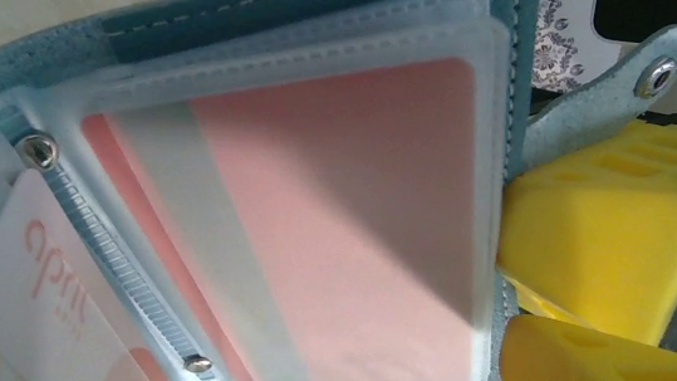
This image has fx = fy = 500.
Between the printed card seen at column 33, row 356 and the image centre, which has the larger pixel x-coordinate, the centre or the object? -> the centre
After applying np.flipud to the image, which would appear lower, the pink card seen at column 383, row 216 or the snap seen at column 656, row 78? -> the snap
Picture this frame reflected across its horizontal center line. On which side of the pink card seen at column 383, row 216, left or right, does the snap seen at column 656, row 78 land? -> right
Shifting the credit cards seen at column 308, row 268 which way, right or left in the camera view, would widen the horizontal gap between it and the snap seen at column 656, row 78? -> left
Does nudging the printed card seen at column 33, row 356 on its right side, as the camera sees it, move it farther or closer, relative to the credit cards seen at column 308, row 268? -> farther
